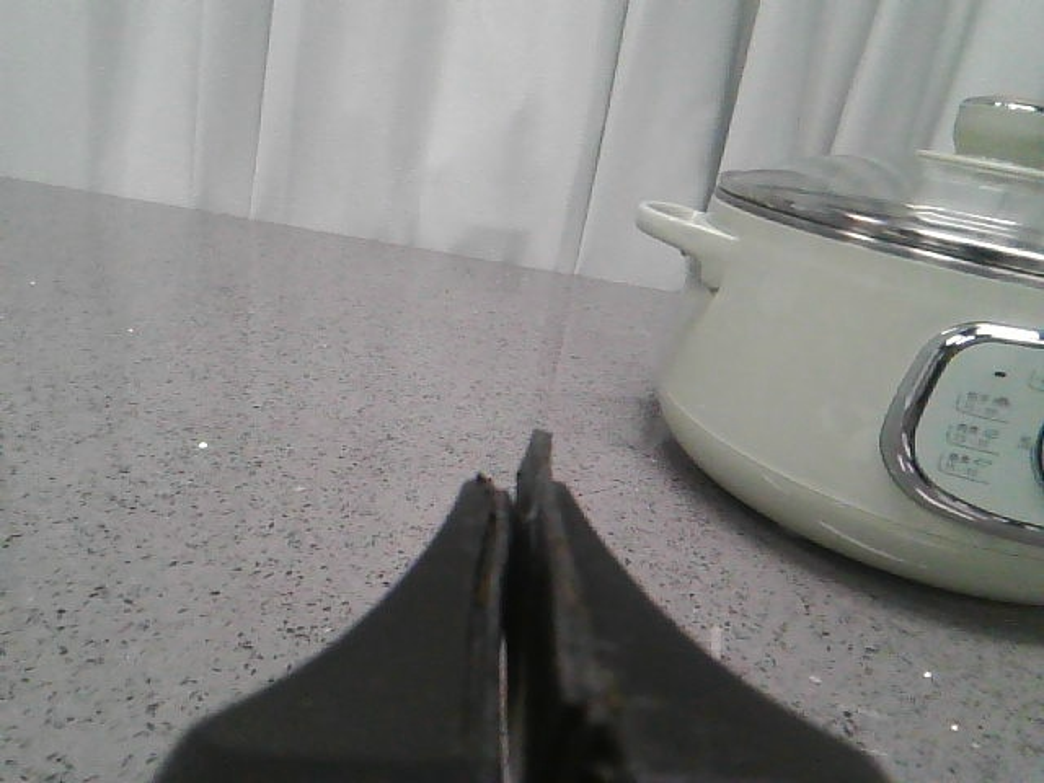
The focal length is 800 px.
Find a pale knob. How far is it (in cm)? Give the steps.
Pixel: (999, 129)
Edges: (996, 159), (1008, 97)
Apparent size = √((1008 − 996)² + (159 − 97)²) = 63 px
Real size ≈ 2.6 cm
Distance = focal length × real size / apparent size = 800 × 2.6 / 63 = 33.0 cm
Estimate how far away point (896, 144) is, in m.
0.76
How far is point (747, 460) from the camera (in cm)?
33.3
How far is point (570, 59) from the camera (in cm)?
72.3
